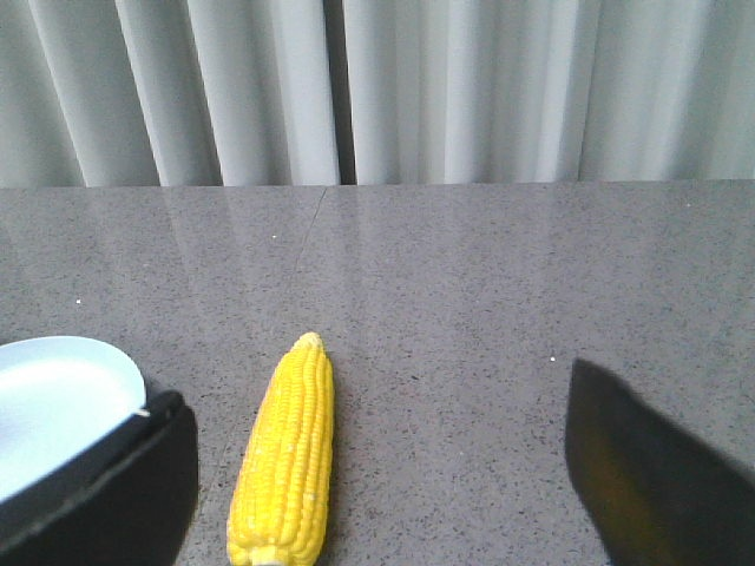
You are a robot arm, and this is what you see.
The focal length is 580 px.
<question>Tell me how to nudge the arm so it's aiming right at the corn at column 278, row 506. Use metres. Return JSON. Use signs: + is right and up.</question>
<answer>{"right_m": -0.052, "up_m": -0.145}</answer>
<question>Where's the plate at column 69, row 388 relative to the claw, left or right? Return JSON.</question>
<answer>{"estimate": "left"}</answer>
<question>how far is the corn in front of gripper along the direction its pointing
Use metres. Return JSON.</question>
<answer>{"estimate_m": 0.136}</answer>
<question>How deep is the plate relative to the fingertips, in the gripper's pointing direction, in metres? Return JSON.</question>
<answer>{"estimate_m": 0.277}</answer>
